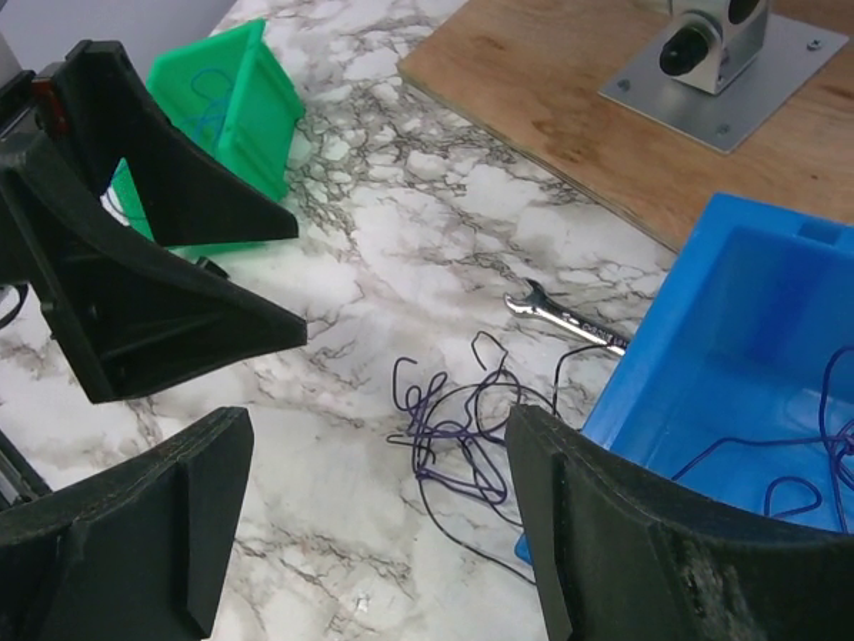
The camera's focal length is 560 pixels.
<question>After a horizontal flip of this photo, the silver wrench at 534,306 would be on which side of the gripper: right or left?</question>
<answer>left</answer>
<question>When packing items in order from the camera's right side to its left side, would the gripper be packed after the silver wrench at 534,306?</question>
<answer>yes</answer>
